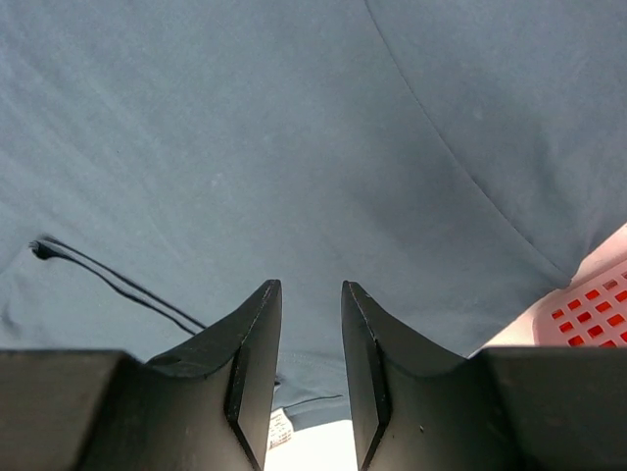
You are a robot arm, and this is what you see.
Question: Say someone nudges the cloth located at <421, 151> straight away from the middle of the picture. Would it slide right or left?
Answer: right

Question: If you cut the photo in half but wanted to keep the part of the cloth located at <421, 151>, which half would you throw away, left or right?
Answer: left

